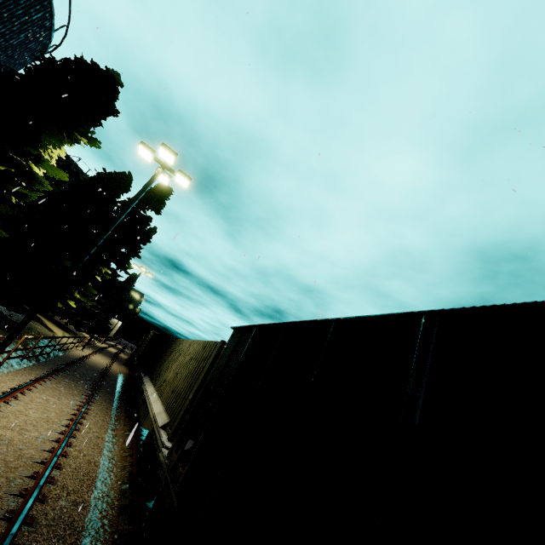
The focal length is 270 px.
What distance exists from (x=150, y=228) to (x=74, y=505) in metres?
38.3

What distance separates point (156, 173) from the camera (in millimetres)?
11609

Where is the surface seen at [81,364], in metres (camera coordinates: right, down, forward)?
(-13.83, 6.62, 19.72)

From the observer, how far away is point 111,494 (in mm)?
6336

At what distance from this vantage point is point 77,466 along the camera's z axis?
667 cm

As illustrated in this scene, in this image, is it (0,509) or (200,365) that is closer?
(0,509)

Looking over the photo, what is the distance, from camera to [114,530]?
521 cm

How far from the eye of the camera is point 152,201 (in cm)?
2948

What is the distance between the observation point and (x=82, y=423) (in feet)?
29.9

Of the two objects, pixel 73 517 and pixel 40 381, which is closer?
pixel 73 517

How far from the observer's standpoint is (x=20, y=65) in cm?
1378

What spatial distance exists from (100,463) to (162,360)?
746 centimetres

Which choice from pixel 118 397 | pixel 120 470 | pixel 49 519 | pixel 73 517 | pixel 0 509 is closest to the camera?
pixel 0 509

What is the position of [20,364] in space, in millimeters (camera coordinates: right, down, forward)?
(-11889, 4325, 12875)

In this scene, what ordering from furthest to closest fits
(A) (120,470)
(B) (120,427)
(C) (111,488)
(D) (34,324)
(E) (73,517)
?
(D) (34,324) → (B) (120,427) → (A) (120,470) → (C) (111,488) → (E) (73,517)

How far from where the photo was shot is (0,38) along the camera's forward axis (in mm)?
11297

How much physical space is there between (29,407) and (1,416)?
155cm

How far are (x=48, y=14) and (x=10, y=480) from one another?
18141 mm

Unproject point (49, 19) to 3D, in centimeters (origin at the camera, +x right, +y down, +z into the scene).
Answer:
(-1039, -1182, 1272)

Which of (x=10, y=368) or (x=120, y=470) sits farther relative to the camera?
(x=10, y=368)

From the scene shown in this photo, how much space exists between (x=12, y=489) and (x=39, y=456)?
5.18ft

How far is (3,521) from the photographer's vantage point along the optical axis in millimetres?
4148

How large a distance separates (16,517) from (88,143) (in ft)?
32.7
